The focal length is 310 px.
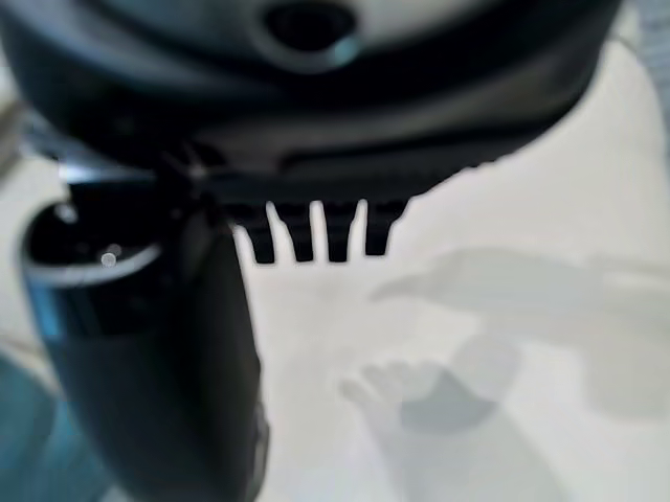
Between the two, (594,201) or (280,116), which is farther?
(594,201)

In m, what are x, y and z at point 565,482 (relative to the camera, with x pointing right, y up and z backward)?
(0.134, -0.128, -0.181)

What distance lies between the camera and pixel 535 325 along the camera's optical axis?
22.6 cm

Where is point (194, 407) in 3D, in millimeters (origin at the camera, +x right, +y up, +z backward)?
(-33, -34, -74)

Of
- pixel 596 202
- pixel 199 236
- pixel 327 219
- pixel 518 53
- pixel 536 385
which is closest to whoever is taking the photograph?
pixel 518 53

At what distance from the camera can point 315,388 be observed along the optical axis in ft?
1.008

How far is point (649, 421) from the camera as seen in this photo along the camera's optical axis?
0.576 ft

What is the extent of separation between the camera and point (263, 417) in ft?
0.340

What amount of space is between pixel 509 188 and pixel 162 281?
31.1 cm

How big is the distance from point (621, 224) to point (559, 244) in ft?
0.146

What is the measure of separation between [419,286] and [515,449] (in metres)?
0.139

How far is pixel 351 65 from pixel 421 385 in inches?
9.79

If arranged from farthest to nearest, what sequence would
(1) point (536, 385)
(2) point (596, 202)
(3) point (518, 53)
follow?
1. (2) point (596, 202)
2. (1) point (536, 385)
3. (3) point (518, 53)

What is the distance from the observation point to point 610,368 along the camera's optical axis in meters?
0.196

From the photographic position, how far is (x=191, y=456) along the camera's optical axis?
3.12 inches

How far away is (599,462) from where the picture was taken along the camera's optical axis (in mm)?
178

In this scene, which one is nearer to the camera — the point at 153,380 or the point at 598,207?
the point at 153,380

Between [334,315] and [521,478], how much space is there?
19.8cm

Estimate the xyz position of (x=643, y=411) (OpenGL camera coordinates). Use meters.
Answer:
(0.178, -0.086, -0.179)

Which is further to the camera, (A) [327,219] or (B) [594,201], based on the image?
(B) [594,201]

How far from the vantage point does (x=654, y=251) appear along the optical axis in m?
0.225

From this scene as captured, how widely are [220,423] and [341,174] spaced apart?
6.9 centimetres

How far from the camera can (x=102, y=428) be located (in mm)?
70
